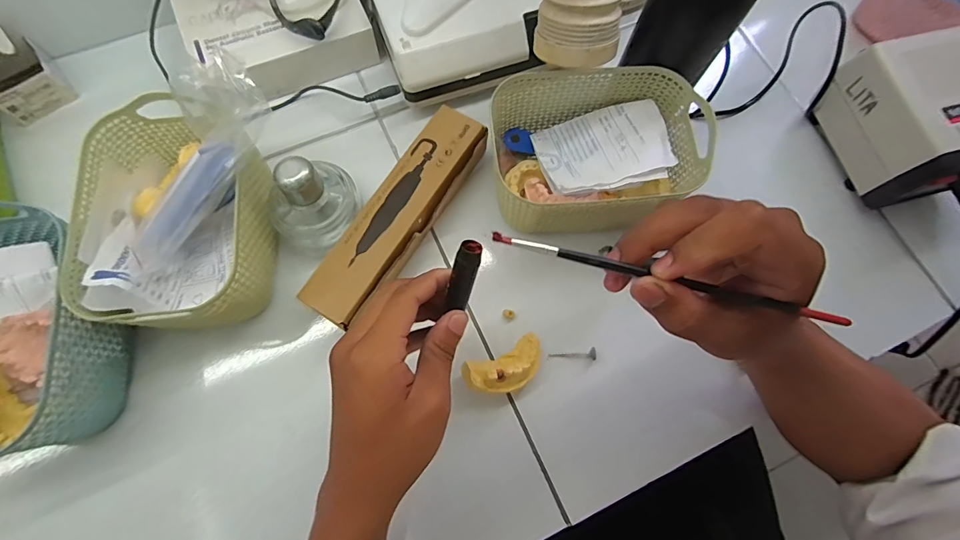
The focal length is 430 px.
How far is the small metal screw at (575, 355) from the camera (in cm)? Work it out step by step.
Edges: (548, 357), (596, 349)
Physical span across the view: about 4.1 cm
Span in pixels = sqrt((596 - 548)^2 + (357 - 349)^2) = 49 px
Depth = focal length * physical span / span in pixels = 430 * 4.1 / 49 = 36.0 cm
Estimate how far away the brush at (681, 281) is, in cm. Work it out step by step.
Edges: (491, 236), (851, 324)
Physical span across the view: about 18.1 cm
Span in pixels = sqrt((851 - 491)^2 + (324 - 236)^2) = 371 px
Depth = focal length * physical span / span in pixels = 430 * 18.1 / 371 = 21.0 cm
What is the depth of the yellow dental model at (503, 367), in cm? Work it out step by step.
Edges: (466, 385), (541, 350)
Physical span across the view: about 6.8 cm
Span in pixels = sqrt((541 - 466)^2 + (385 - 350)^2) = 83 px
Depth = focal length * physical span / span in pixels = 430 * 6.8 / 83 = 35.2 cm
